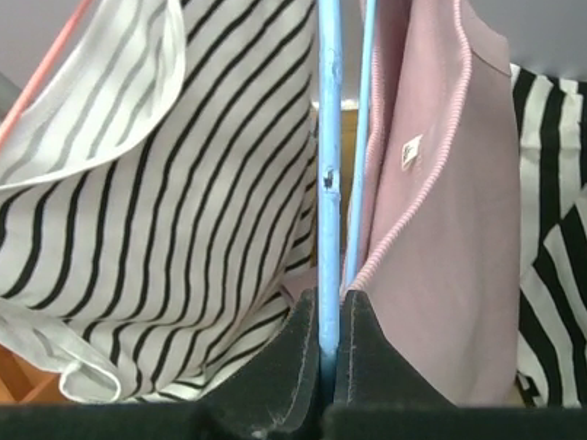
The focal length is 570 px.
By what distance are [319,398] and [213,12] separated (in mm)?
302

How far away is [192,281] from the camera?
0.377 meters

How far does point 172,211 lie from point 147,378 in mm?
102

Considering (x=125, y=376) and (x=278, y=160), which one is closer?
(x=125, y=376)

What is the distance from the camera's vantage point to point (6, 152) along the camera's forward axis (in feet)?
0.882

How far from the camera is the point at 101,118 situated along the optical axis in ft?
1.022

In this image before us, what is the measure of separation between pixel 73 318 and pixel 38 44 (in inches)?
15.34

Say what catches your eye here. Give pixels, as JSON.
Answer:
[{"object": "pale blue wire hanger", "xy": [325, 95]}]

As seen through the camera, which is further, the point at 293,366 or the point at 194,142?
the point at 194,142

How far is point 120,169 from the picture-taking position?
12.22 inches

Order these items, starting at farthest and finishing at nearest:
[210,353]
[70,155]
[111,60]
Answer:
1. [210,353]
2. [111,60]
3. [70,155]

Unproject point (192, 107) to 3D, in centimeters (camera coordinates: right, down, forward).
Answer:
(-6.2, -7.1, 37.0)

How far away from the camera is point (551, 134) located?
0.532m

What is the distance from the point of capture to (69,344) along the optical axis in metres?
0.321

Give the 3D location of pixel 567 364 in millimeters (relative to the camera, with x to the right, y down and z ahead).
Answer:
(220, 117, 436)

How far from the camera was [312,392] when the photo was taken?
0.271ft

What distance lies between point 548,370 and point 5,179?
38.4cm

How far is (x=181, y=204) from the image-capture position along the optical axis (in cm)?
37.8
